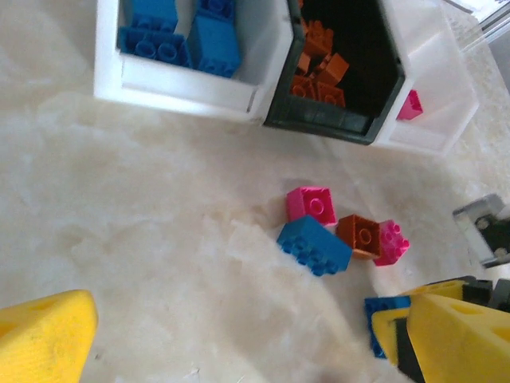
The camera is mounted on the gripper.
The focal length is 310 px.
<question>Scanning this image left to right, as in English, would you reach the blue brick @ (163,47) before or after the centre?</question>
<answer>Before</answer>
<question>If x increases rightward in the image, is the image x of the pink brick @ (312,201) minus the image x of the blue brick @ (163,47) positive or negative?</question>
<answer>Positive</answer>
